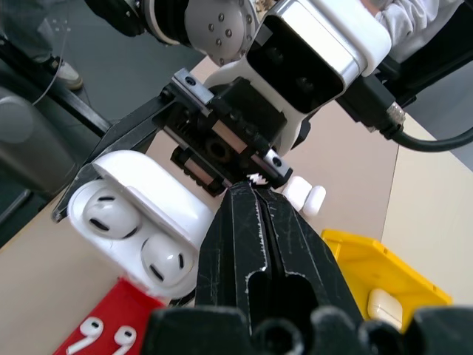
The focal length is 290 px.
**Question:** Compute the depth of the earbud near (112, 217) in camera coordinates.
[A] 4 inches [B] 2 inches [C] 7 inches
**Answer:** [A] 4 inches

